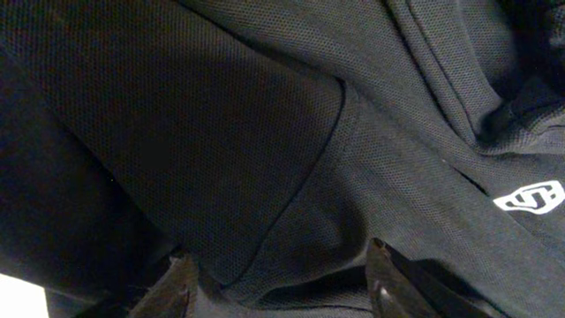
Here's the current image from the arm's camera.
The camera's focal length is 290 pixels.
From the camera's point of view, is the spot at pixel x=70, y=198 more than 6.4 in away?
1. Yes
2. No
2. No
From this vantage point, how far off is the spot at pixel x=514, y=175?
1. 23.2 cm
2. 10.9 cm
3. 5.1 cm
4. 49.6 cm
2. 10.9 cm
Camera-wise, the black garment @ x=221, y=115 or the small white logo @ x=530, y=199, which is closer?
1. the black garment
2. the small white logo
1. the black garment
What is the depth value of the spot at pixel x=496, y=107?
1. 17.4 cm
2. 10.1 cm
2. 10.1 cm
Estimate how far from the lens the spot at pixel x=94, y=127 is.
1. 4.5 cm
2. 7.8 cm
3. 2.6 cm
2. 7.8 cm
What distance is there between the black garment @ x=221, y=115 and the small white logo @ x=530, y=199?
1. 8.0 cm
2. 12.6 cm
2. 12.6 cm
